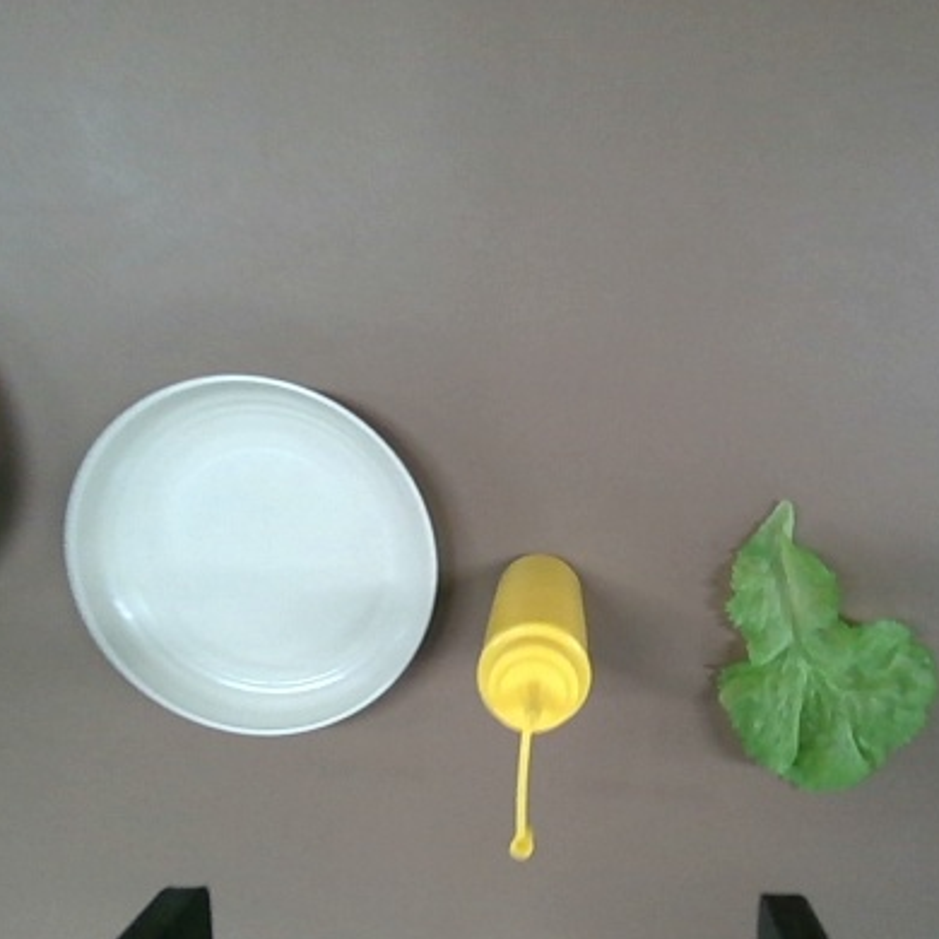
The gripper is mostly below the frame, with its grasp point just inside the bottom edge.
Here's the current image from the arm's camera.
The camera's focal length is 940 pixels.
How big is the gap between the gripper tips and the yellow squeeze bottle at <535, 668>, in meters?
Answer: 0.215 meters
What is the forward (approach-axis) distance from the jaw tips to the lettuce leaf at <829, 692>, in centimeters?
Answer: 35.6 centimeters
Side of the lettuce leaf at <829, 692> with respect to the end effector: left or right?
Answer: right
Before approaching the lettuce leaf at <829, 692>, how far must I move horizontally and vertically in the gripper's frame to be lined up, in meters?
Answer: right 0.169 meters, down 0.047 meters
